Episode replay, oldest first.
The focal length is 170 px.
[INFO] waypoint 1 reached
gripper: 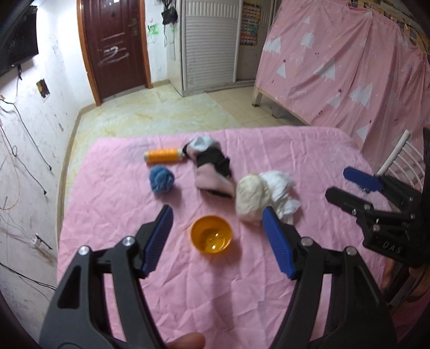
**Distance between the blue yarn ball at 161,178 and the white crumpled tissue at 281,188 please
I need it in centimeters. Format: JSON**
{"answer_cm": 13.9}

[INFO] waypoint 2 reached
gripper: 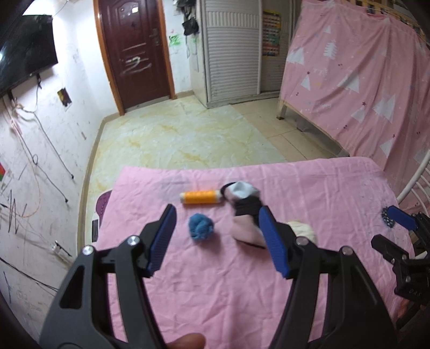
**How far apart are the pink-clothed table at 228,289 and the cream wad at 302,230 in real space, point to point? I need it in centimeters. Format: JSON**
{"answer_cm": 10.8}

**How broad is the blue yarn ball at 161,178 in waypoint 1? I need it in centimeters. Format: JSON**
{"answer_cm": 3.0}

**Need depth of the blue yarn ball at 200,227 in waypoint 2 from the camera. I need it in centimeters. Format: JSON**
{"answer_cm": 17.9}

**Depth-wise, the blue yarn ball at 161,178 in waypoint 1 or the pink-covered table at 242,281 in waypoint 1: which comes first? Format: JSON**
{"answer": "pink-covered table"}

